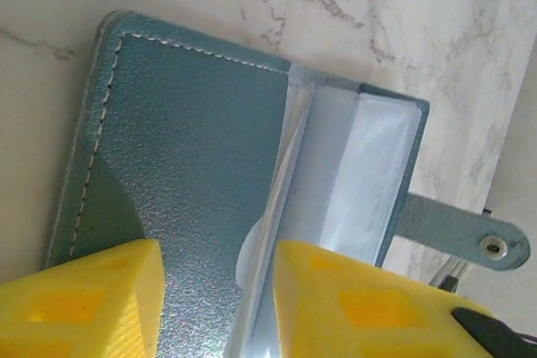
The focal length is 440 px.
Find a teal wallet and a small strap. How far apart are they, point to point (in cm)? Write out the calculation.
Teal wallet: pixel (180, 151), depth ≈ 9.2 cm
Small strap: pixel (465, 235), depth ≈ 17.3 cm
Difference in the image plane ≈ 11.5 cm
Depth difference = 17.3 - 9.2 = 8.1 cm
Total distance = √(difference in the image plane² + depth difference²) = √(11.5² + 8.1²) = 14.1 cm
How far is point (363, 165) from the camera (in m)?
0.14
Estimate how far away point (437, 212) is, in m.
0.18
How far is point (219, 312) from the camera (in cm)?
11.8
